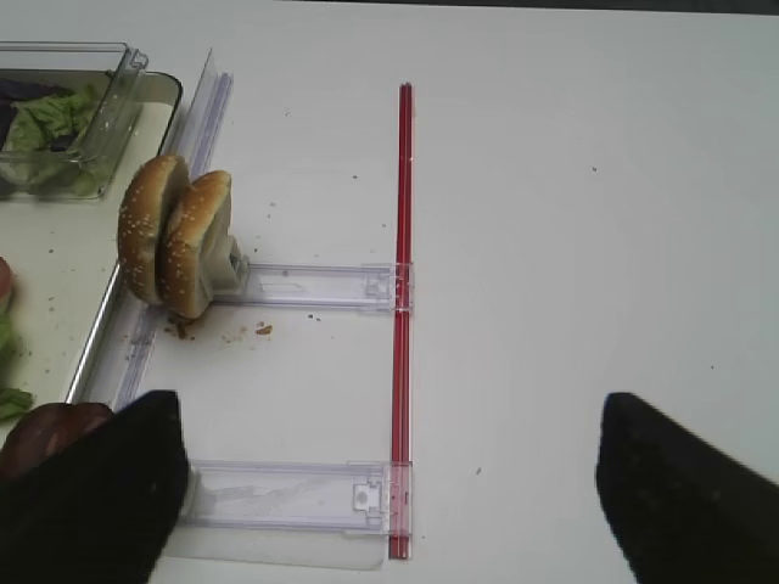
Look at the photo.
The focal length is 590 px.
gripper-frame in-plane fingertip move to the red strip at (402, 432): 0.7 centimeters to the right and 13.9 centimeters down.
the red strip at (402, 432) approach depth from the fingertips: 18.9 centimeters.
